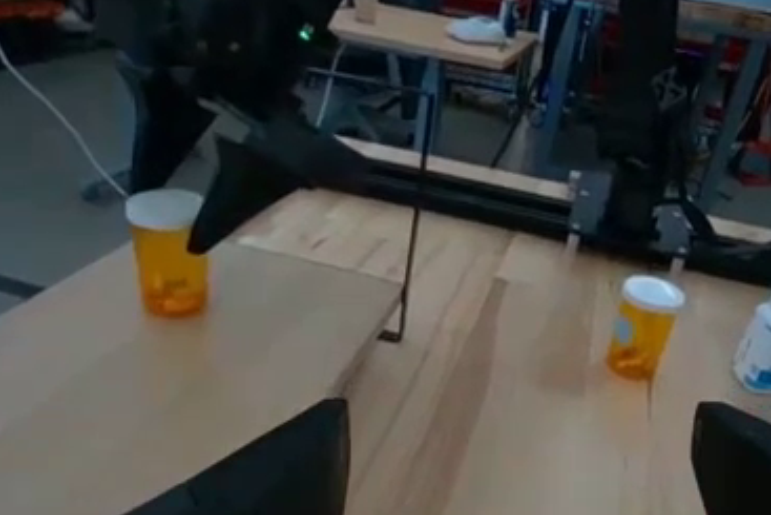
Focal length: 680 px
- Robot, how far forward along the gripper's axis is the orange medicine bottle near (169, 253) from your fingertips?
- 0.282 m from the fingertips.
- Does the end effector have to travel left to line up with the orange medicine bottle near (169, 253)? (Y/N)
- Y.
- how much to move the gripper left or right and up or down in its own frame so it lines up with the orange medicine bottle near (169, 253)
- Go 0.186 m left and 0.041 m down.
